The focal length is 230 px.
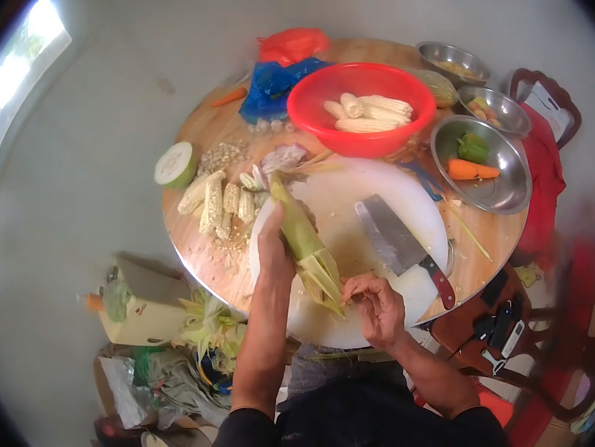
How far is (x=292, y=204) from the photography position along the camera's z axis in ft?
1.229

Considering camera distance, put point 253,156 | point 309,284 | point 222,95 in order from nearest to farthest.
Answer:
1. point 309,284
2. point 253,156
3. point 222,95

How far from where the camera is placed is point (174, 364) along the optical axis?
84.0 centimetres

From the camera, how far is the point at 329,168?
0.543 m

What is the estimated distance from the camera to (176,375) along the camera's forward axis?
80.6 centimetres

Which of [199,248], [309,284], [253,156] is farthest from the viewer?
[253,156]

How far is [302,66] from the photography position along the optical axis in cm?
69.5

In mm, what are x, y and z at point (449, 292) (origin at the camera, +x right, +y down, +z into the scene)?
(279, 126, 341)

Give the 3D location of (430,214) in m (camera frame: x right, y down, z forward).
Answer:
(0.284, -0.021, 0.431)

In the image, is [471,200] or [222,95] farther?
[222,95]

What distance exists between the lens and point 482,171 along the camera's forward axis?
43.7 cm

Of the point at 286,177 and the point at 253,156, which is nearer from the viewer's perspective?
the point at 286,177

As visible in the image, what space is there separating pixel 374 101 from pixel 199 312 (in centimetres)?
104.3

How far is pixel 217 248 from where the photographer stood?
55.7 cm

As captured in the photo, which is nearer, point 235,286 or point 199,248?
point 235,286

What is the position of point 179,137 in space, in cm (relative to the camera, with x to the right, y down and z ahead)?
(-49.2, -35.6, 81.7)

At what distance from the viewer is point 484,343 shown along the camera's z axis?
0.516 metres

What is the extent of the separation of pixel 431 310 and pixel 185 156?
0.743 metres

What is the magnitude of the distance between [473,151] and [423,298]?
16.06 inches

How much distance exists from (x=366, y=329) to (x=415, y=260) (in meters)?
0.190

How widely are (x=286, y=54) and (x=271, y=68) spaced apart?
0.307 meters

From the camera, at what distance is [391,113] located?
1.594ft

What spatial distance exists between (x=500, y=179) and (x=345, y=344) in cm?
58.5
